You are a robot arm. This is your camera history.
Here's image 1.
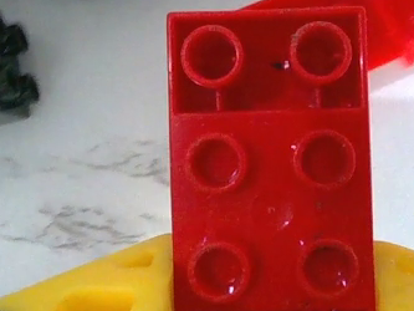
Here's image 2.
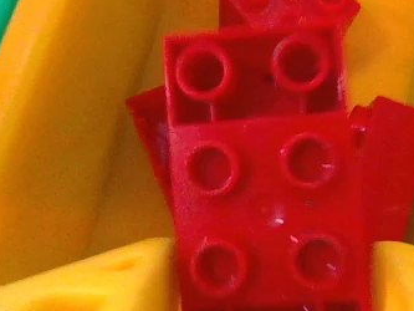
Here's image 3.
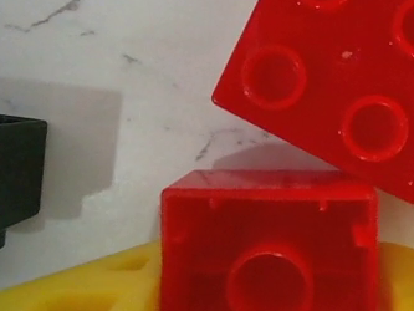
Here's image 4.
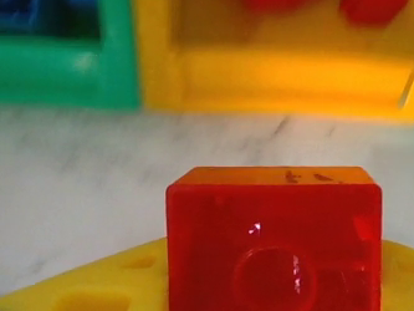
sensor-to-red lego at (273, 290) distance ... 2.8in
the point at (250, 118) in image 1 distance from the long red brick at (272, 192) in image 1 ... 0.5in
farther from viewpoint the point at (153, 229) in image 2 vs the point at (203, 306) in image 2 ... The point at (153, 229) in image 2
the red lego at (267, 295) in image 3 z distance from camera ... 2.8in
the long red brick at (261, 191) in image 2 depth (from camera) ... 3.3in
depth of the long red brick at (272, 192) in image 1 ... 2.9in
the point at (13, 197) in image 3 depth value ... 3.8in
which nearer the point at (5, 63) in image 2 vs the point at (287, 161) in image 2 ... The point at (287, 161) in image 2
